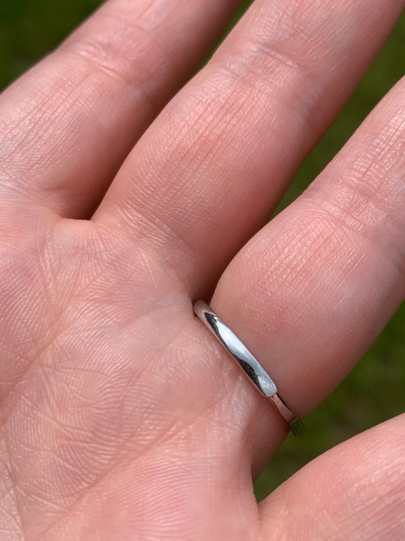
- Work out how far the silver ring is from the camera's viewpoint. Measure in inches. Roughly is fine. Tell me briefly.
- Somewhere near 3 inches.
